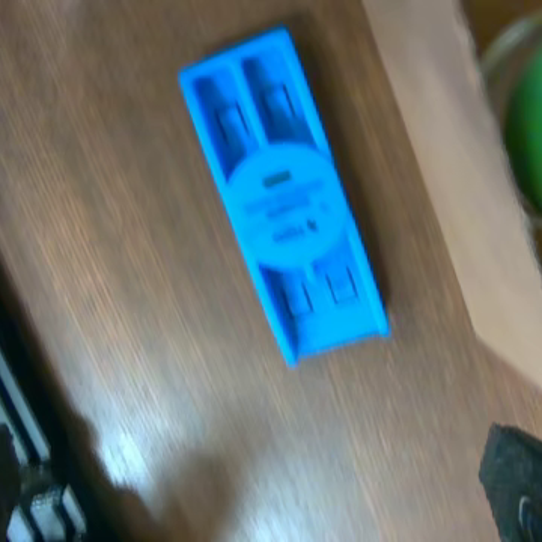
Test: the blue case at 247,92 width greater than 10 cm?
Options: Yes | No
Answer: No
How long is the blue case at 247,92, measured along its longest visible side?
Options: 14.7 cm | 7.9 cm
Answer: 14.7 cm
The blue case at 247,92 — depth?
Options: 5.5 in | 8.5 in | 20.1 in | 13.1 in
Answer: 8.5 in
